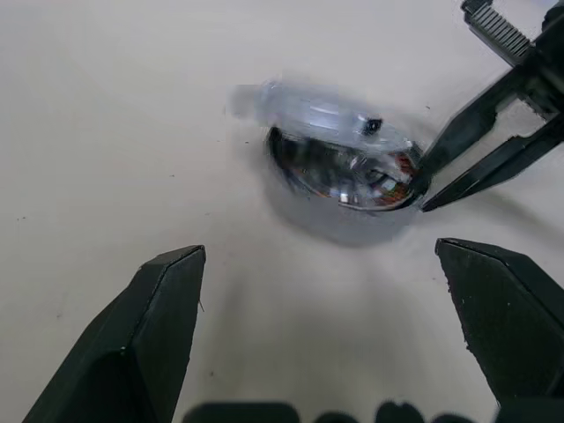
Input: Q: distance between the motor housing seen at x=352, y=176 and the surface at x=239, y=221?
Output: About 6.3 cm.
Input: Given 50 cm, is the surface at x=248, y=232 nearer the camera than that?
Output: Yep.
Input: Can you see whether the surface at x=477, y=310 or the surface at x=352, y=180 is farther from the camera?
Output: The surface at x=352, y=180.
